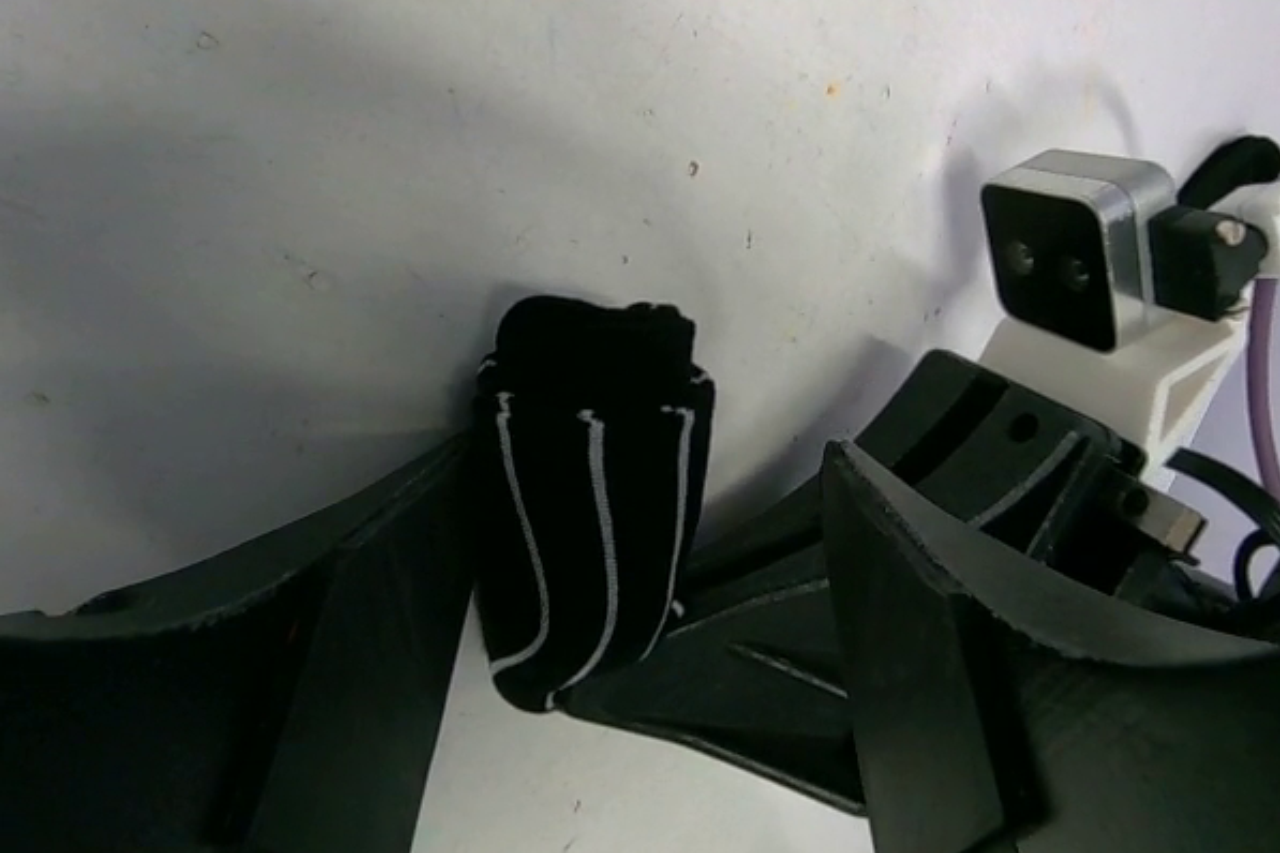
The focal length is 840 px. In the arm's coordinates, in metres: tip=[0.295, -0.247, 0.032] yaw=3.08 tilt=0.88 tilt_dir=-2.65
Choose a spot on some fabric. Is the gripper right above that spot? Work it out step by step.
Fabric: at (592, 397)
Going straight down, the gripper lands at: (649, 454)
Gap right in the image ≈ -0.008 m
Gap up in the image ≈ 0.013 m
Image right, in the arm's axes = (cos(yaw), sin(yaw)) = (cos(3.08), sin(3.08)) = (-0.998, 0.062)
Image up, in the arm's axes = (-sin(yaw), cos(yaw)) = (-0.062, -0.998)
Move = gap right × image right + gap up × image up = -0.008 × (-0.998, 0.062) + 0.013 × (-0.062, -0.998) = (0.007, -0.013) m
Target = tip + move = (0.295, -0.247) + (0.007, -0.013) = (0.302, -0.260) m
Length of the move = √(0.007² + (-0.013)²) = 0.015 m
Lined up (within 0.02 m)? 0.015 < 0.02, so yes
